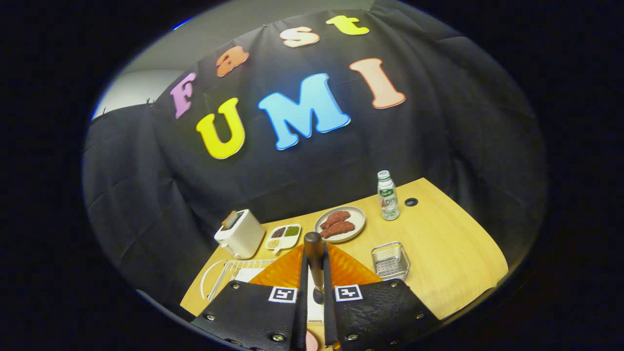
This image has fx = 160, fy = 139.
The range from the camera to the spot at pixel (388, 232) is 45.2 cm.
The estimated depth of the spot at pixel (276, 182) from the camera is 74.5 cm.
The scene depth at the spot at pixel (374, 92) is 52.2 cm.
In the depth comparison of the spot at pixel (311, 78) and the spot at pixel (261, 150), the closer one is the spot at pixel (311, 78).
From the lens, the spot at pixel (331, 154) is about 66.7 cm away.
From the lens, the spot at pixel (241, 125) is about 63.2 cm away.
